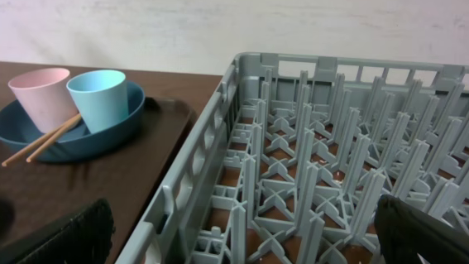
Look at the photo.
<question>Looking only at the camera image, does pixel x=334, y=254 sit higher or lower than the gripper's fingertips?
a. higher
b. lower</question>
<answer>b</answer>
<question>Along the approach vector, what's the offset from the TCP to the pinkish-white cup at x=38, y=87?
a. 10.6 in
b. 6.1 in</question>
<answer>a</answer>
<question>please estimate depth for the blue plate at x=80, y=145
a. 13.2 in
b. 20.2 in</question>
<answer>a</answer>
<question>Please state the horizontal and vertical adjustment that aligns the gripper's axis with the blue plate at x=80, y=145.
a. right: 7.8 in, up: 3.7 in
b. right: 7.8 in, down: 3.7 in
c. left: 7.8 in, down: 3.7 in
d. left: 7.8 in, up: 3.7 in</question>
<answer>c</answer>
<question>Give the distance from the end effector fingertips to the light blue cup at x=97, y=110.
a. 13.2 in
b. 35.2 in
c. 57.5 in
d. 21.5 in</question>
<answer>a</answer>
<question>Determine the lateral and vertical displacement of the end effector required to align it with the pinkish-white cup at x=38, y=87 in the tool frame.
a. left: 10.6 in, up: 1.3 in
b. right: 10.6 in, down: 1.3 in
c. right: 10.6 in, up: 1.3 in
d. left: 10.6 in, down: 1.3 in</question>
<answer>d</answer>
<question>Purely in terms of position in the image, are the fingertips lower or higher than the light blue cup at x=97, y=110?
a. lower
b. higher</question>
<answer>a</answer>
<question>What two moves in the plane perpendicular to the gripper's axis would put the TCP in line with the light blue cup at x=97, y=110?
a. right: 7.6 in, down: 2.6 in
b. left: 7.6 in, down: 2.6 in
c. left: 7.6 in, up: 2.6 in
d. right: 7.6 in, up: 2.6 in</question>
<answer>b</answer>
